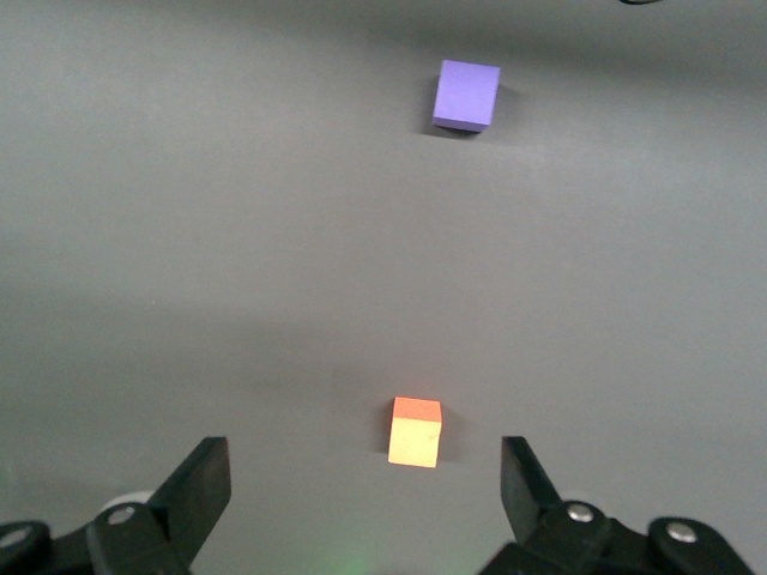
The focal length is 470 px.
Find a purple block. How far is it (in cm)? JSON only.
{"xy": [467, 89], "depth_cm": 50.8}
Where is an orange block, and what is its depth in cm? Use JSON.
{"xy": [416, 424], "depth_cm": 57.1}
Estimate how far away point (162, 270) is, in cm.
61.8
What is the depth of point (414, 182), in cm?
57.7
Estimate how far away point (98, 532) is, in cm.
10.1
